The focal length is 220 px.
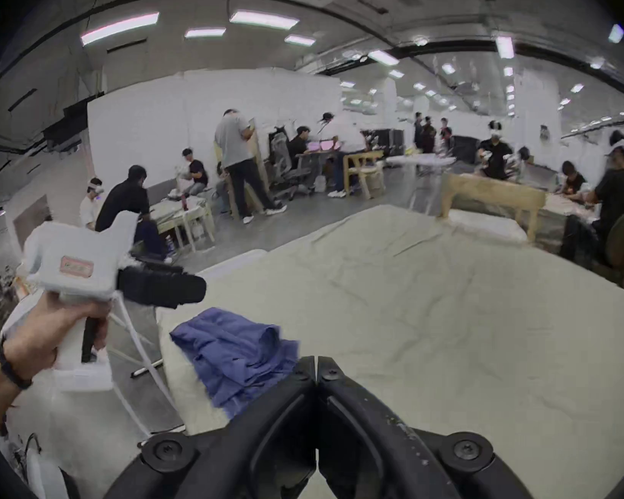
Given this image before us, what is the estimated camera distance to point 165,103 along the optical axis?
3.007 metres

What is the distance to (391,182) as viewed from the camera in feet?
13.535

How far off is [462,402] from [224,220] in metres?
3.365

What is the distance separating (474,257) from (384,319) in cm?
42.7

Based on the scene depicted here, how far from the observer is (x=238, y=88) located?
377.5 cm

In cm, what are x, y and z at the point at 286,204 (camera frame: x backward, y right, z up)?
(-336.6, -40.2, 71.9)

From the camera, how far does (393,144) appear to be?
19.039ft

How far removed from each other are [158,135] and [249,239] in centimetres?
329.4

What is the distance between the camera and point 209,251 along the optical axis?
7.039 feet

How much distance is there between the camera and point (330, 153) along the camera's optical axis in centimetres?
343.4

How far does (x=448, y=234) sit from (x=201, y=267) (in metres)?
1.932

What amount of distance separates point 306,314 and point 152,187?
4498 millimetres

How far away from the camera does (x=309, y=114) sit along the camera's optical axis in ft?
16.356

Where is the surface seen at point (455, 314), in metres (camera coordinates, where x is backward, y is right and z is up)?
(-0.398, 0.321, -0.141)

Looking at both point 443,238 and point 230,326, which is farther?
point 443,238

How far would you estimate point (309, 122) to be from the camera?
4.976 metres

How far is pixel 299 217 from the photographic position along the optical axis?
107.27 inches

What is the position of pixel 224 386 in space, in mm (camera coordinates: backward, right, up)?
(-302, -154, -231)

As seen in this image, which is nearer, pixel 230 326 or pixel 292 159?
pixel 230 326

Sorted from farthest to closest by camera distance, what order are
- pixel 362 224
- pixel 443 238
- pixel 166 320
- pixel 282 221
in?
pixel 282 221 > pixel 362 224 > pixel 443 238 > pixel 166 320

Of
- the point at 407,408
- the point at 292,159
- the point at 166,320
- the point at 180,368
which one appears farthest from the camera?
the point at 292,159

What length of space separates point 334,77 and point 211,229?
5739 mm

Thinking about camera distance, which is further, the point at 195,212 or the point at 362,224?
the point at 195,212
